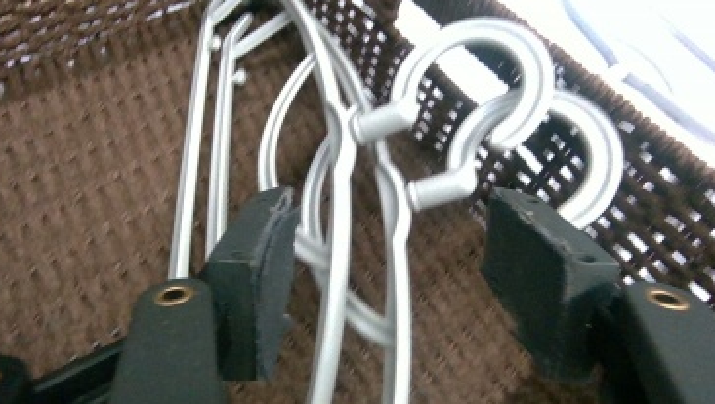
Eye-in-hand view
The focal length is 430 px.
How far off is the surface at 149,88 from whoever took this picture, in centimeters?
Maybe 27.0cm.
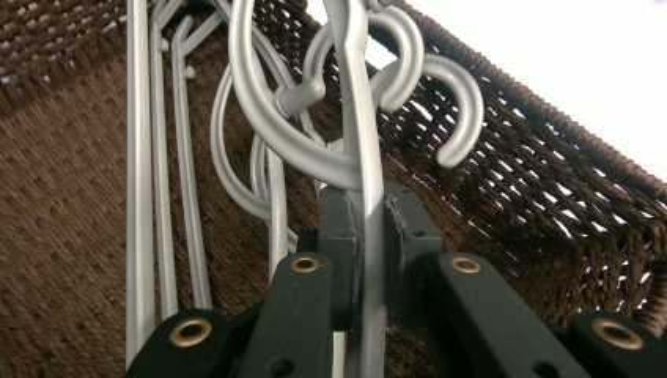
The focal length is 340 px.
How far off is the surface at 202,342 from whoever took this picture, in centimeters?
Maybe 5.5cm.
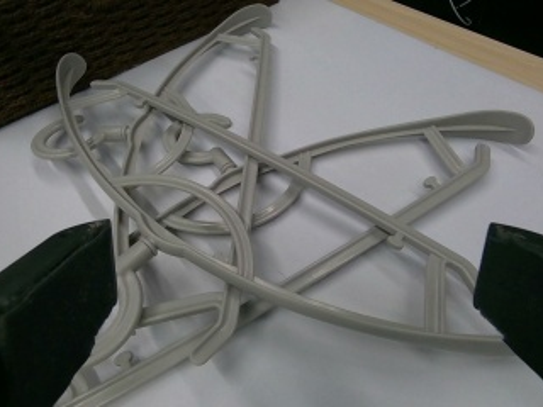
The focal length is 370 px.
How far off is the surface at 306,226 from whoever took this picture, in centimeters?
Maybe 25.8cm.
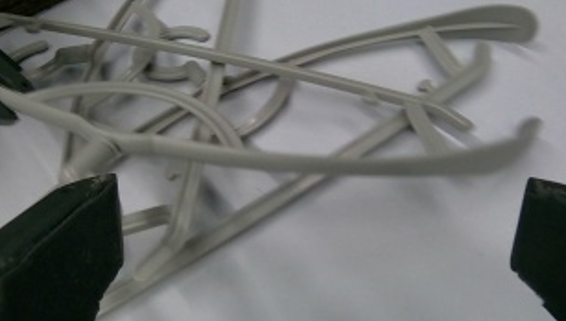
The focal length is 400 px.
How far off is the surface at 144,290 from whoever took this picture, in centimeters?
Maybe 20.1cm.
